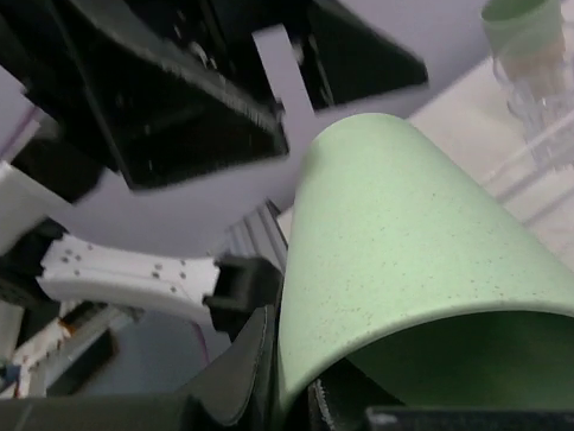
does the spot at pixel (70, 6) sit further than 0.09 m away from the lens
=> Yes.
does the spot at pixel (6, 258) sit further than 1 m away from the lens
=> No.
does the spot at pixel (505, 115) sit further than 1 m away from the lens
=> No.
